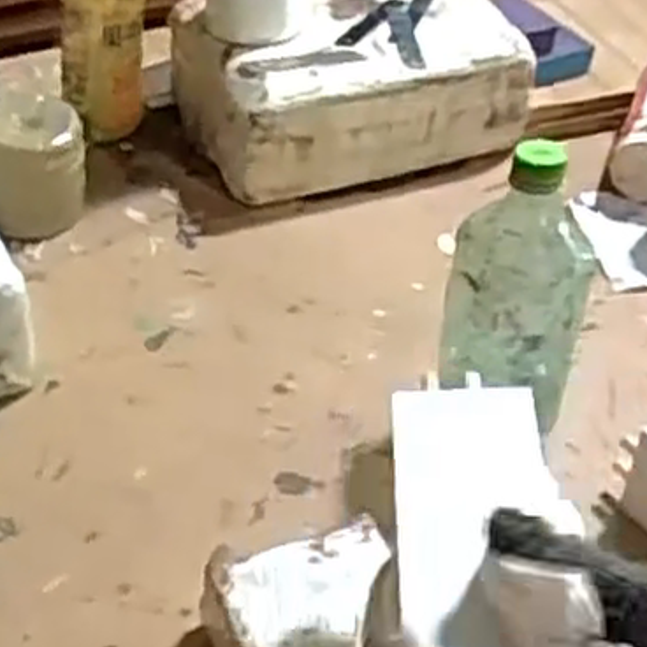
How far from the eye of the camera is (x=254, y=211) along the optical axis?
1.012 metres

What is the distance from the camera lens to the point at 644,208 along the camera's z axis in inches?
41.70

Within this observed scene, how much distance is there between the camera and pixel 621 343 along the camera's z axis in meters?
0.906

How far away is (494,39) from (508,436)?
23.50 inches

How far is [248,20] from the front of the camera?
1044 millimetres

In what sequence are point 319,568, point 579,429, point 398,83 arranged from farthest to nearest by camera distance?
point 398,83, point 579,429, point 319,568

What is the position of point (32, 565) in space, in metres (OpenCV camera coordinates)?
(-0.174, 0.145, 0.702)

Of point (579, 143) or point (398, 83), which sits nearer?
point (398, 83)

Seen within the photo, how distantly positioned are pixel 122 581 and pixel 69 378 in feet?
0.641

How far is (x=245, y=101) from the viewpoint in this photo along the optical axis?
3.275ft

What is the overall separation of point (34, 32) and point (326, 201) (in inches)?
14.17

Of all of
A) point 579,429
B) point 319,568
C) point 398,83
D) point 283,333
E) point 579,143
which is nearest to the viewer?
point 319,568

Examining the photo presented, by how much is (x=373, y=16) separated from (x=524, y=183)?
16.80 inches

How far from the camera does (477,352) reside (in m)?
0.760

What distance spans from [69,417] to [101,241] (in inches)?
8.27

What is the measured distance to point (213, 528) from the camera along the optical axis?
74.2cm

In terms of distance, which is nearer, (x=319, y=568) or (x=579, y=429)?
(x=319, y=568)

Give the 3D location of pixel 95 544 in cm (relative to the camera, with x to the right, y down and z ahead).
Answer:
(-13.8, 13.4, 71.8)

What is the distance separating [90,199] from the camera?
1.034 metres

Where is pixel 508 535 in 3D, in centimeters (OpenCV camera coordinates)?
(7.2, 8.3, 47.6)

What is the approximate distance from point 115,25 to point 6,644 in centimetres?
54.7

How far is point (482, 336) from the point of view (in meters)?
0.740

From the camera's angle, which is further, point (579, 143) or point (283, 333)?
point (579, 143)
